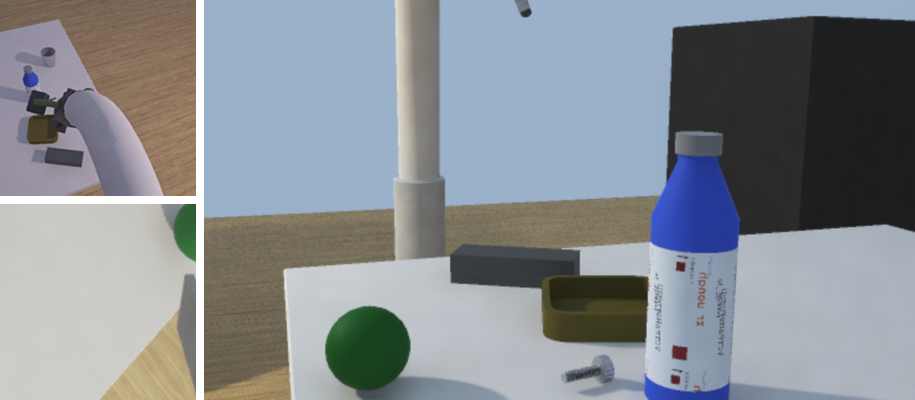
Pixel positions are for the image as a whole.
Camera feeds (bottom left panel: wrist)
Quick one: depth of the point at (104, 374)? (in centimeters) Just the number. 44.8
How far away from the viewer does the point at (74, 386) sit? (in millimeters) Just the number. 434
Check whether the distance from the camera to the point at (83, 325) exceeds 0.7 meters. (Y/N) N
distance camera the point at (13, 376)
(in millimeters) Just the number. 405
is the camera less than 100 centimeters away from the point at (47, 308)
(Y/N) Y
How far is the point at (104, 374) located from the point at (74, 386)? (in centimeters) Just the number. 2.8
